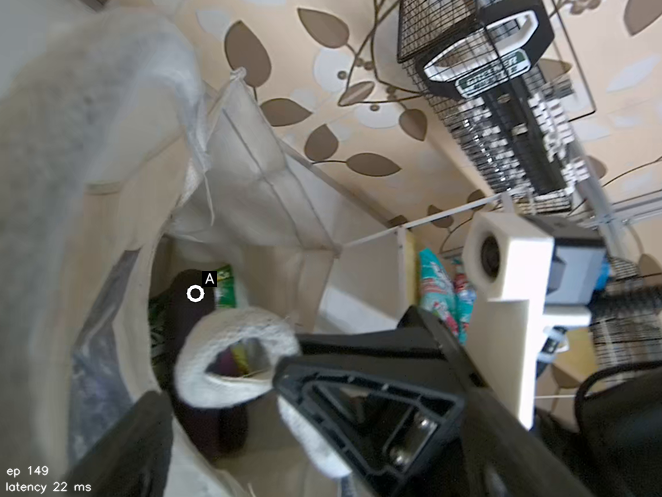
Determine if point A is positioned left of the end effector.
yes
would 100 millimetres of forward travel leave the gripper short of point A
yes
